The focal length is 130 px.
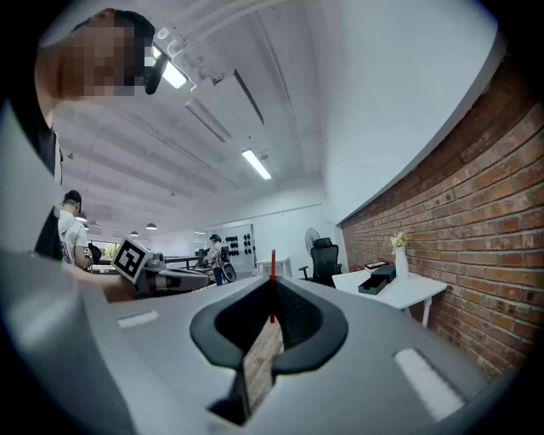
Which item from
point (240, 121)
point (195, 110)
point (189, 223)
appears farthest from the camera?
point (189, 223)

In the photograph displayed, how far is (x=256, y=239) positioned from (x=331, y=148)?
3288 mm

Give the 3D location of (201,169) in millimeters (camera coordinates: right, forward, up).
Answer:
(-2149, 3375, 1335)

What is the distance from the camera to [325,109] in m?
1.49

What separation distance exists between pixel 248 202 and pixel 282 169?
163.8 cm

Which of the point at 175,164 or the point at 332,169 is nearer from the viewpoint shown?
the point at 332,169

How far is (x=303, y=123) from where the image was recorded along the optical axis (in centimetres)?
204.5

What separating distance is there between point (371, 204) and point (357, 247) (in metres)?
1.11

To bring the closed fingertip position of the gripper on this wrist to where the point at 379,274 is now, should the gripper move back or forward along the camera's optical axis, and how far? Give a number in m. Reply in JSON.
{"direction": "forward", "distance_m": 0.614}

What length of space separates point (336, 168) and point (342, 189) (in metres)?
0.39

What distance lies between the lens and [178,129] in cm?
190.3

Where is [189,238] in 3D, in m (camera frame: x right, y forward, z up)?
(-3.444, 4.562, -0.955)

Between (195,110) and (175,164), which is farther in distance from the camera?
(175,164)

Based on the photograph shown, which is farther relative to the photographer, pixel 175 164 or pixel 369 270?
pixel 175 164

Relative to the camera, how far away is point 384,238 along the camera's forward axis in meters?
1.07

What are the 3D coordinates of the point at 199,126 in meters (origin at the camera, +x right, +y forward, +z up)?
(-1.454, 1.975, 1.710)

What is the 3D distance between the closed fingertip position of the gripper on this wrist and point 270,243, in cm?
389.7

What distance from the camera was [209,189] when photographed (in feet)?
14.18

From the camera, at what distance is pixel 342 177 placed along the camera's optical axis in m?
1.72

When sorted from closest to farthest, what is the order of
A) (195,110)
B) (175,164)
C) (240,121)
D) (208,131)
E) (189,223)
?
(195,110) < (240,121) < (208,131) < (175,164) < (189,223)

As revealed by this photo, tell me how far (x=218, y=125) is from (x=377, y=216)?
2.38 metres

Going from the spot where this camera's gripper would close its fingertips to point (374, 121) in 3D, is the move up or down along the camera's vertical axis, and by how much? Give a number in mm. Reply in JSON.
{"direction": "up", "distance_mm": 678}

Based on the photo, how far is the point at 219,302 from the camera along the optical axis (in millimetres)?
62

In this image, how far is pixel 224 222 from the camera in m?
4.55

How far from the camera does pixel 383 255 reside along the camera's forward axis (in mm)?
1099

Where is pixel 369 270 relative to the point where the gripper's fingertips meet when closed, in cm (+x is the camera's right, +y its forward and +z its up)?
(89.3, 88.0, -47.2)

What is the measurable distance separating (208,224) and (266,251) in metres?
2.61
